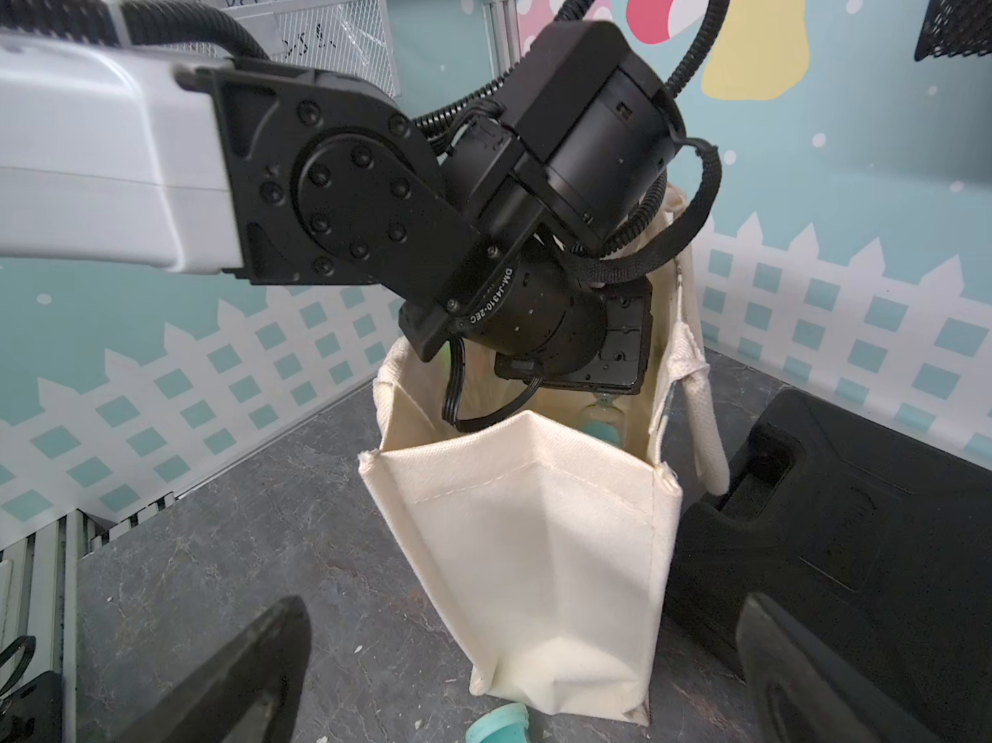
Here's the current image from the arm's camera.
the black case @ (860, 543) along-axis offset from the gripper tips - 17.1 cm
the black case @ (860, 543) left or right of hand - right
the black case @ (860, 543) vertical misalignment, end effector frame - down by 14.8 cm
